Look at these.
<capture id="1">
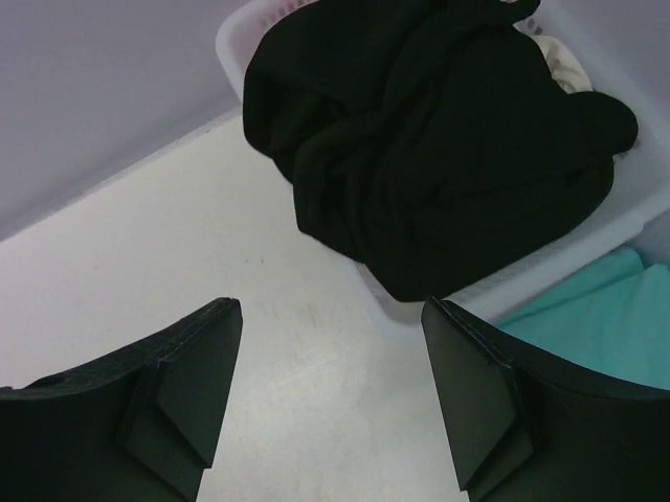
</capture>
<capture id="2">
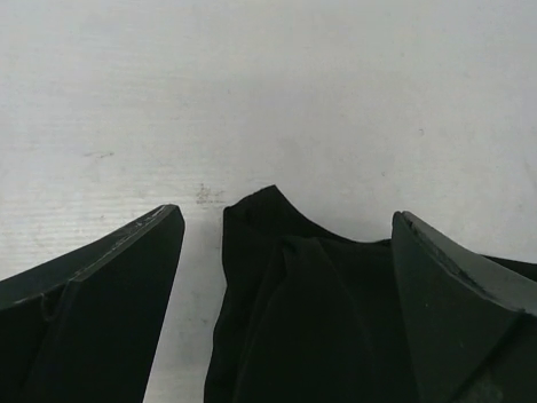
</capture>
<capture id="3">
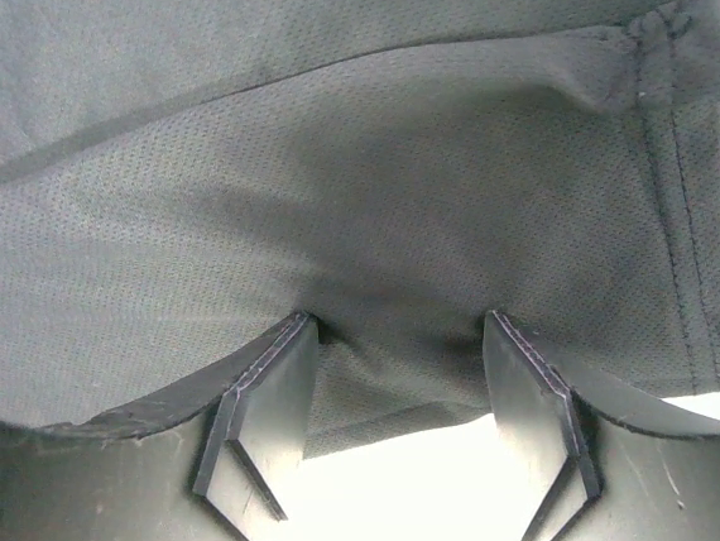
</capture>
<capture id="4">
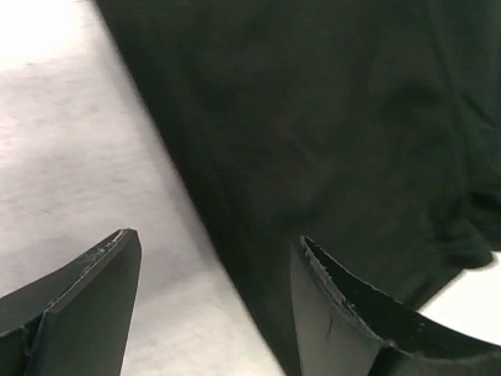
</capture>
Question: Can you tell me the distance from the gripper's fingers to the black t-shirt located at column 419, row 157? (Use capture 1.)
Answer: 17.3 cm

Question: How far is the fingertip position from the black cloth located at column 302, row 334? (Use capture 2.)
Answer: 12.4 cm

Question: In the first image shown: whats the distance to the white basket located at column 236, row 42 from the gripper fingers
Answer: 32.6 cm

